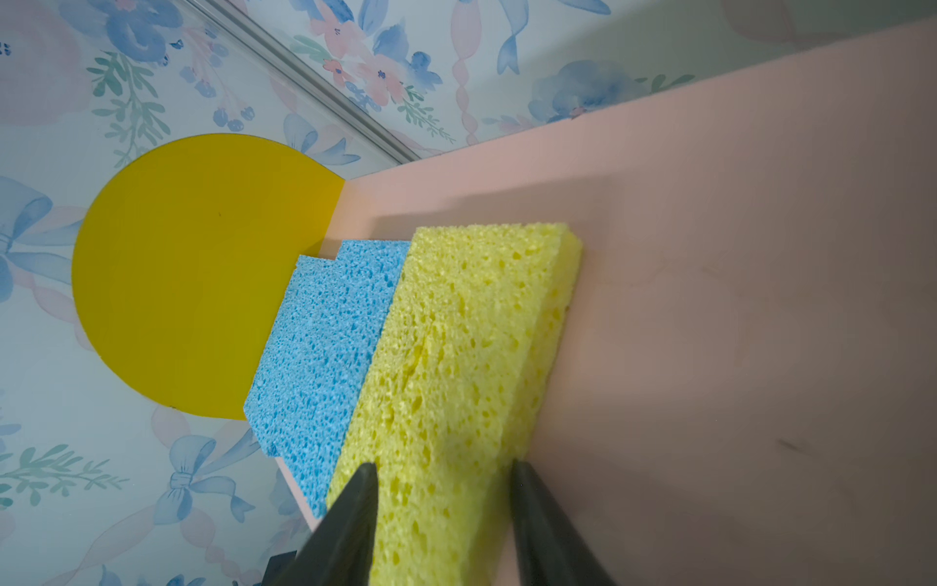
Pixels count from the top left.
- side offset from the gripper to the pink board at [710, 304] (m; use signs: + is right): 0.066
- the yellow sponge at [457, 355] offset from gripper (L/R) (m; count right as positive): 0.006
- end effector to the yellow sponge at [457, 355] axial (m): 0.030
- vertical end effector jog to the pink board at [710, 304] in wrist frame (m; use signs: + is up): 0.050
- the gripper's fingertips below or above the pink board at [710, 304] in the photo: below
